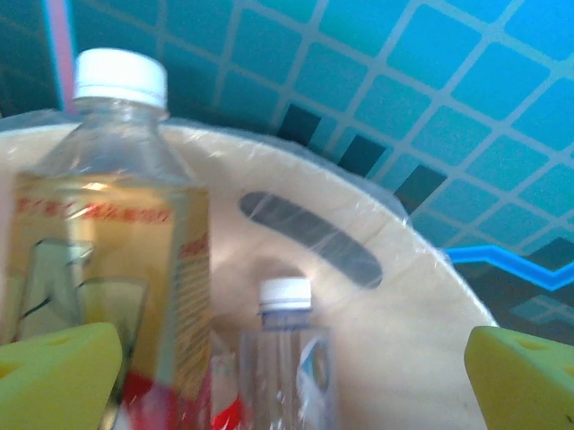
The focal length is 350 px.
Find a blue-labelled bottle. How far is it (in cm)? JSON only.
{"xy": [288, 382], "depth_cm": 18.9}
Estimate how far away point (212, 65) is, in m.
0.20
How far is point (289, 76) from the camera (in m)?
0.19
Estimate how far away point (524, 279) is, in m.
0.26
